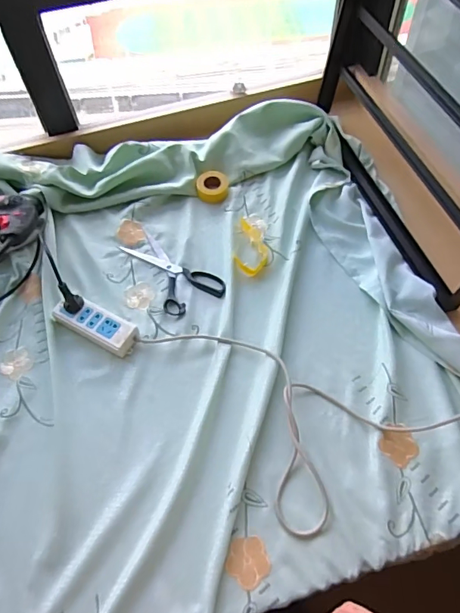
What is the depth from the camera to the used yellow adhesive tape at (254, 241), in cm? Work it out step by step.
Edges: (257, 224), (248, 277)
Real span parallel to the image plane ≈ 10.5 cm
Span in the image = √((257 - 248)² + (277 - 224)²) = 54 px
Focal length ≈ 450 px
Distance from the camera = focal length × real span / span in the image = 450 × 10.5 / 54 = 87.5 cm
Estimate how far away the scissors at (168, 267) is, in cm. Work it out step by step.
Edges: (125, 247), (175, 317)
Real span parallel to the image plane ≈ 16.9 cm
Span in the image = √((175 - 125)² + (317 - 247)²) = 86 px
Distance from the camera = focal length × real span / span in the image = 450 × 16.9 / 86 = 88.4 cm
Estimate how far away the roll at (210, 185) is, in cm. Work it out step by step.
Edges: (195, 185), (229, 185)
Real span parallel to the image plane ≈ 7.3 cm
Span in the image = 229 - 195 = 34 px
Distance from the camera = focal length × real span / span in the image = 450 × 7.3 / 34 = 96.6 cm
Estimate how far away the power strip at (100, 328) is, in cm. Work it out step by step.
Edges: (58, 303), (133, 345)
Real span parallel to the image plane ≈ 15.3 cm
Span in the image = √((133 - 58)² + (345 - 303)²) = 86 px
Distance from the camera = focal length × real span / span in the image = 450 × 15.3 / 86 = 80.1 cm
